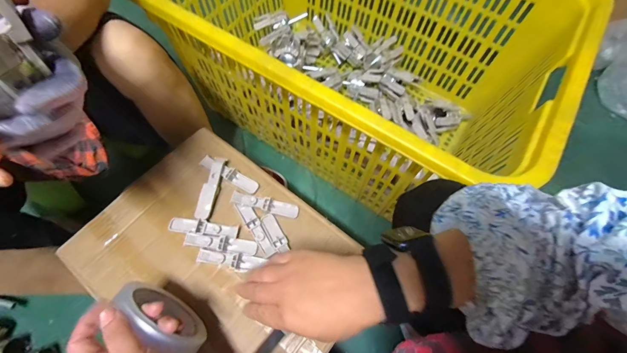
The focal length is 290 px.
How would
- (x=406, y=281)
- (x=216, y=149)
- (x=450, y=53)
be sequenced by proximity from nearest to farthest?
1. (x=406, y=281)
2. (x=216, y=149)
3. (x=450, y=53)

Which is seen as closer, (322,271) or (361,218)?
(322,271)

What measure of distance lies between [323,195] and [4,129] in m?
0.621

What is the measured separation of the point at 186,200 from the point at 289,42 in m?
0.570

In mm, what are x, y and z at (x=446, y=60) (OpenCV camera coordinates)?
(396, -344, 863)

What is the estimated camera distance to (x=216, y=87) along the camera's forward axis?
0.703 m

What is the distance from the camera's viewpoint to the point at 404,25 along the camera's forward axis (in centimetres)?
86.1

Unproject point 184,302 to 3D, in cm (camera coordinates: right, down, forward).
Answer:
(-16.6, 16.3, 37.4)

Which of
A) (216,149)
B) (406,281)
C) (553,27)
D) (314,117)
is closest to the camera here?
(406,281)

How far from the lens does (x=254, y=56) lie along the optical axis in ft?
1.473

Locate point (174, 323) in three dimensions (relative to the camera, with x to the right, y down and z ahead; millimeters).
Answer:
(-135, 142, 282)

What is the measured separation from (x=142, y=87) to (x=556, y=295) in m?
0.552

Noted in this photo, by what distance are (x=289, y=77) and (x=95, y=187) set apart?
0.618 meters

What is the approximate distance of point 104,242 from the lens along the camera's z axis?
40.4 centimetres

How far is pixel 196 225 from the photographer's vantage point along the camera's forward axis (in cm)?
41.4

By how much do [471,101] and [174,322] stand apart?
96.1 cm

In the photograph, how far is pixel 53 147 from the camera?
0.889 feet

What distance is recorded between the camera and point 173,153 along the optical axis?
47.5cm

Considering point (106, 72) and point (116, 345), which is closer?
point (116, 345)

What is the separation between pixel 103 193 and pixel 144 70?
0.472 m

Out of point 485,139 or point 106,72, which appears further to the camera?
point 485,139

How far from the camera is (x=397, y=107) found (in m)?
0.834

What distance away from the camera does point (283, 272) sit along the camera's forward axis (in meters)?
0.290
